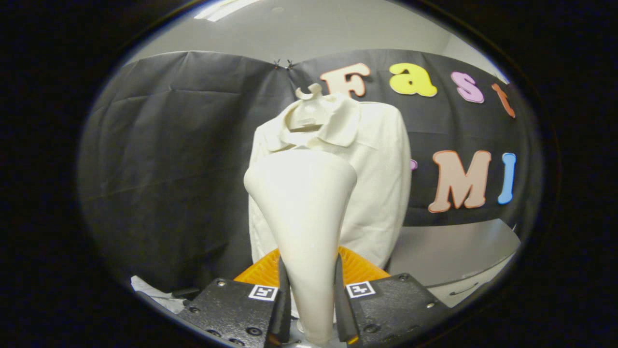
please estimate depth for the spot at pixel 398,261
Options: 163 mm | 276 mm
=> 276 mm
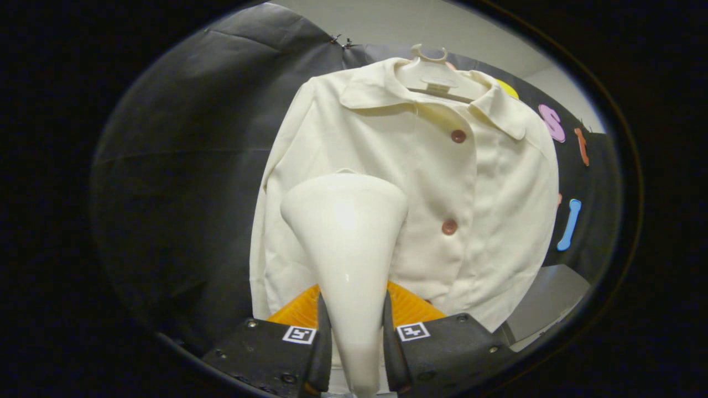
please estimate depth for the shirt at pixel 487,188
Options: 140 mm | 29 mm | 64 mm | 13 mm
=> 140 mm
